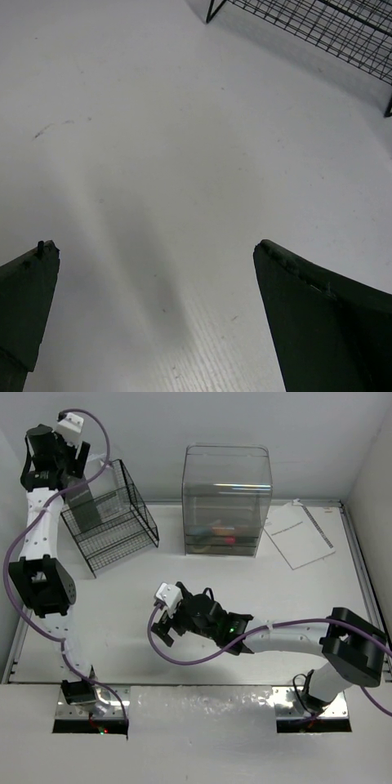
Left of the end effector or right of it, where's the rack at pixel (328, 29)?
right

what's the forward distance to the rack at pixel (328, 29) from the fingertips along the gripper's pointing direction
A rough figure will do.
14 inches

